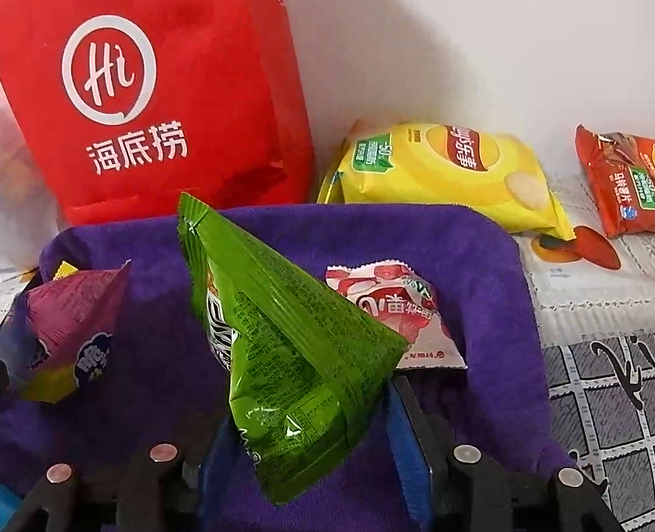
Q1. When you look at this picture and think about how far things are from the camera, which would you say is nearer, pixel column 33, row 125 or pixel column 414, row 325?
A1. pixel column 414, row 325

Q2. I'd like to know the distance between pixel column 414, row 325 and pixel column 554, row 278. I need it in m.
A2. 0.118

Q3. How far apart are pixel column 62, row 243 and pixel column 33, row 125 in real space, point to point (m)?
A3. 0.107

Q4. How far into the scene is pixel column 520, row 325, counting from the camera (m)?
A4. 0.151

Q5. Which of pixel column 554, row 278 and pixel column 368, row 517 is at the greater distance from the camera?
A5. pixel column 554, row 278

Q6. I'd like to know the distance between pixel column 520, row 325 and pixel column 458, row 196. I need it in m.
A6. 0.109

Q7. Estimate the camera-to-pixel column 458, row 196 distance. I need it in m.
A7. 0.231

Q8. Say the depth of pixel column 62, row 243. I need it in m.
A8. 0.247

